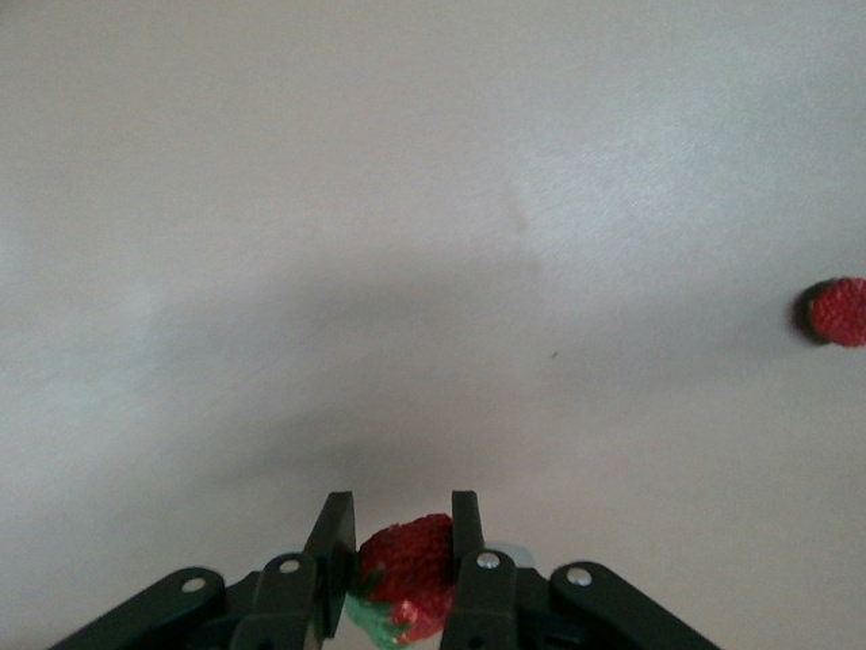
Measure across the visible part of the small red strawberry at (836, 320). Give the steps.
True size ≈ 2.9 cm
Edges: (836, 280), (836, 343)
Apparent size = 343 - 280 = 63 px
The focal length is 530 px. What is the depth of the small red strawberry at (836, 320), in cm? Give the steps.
Depth = focal length * true size / apparent size = 530 * 2.9 / 63 = 24.4 cm
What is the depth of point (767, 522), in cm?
26.7
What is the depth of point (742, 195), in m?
0.24
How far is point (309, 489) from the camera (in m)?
0.28
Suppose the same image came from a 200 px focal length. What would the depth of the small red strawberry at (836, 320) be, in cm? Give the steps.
Depth = focal length * true size / apparent size = 200 * 2.9 / 63 = 9.2 cm
